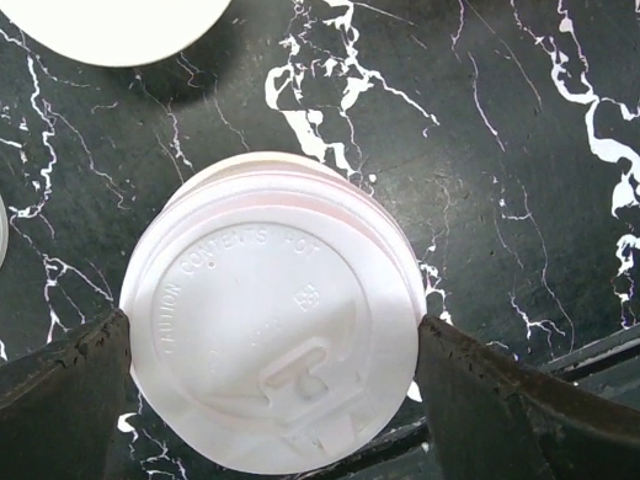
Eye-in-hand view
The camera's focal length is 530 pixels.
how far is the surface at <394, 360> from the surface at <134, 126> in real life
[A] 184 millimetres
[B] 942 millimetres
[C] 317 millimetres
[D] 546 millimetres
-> A
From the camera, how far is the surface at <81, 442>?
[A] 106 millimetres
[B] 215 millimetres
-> A
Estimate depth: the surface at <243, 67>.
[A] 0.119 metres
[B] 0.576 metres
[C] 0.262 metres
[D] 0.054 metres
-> C
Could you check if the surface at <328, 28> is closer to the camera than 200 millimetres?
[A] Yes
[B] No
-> B
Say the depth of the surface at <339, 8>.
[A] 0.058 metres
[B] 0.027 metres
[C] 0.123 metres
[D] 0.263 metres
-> D
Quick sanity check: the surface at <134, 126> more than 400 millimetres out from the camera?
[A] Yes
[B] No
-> B
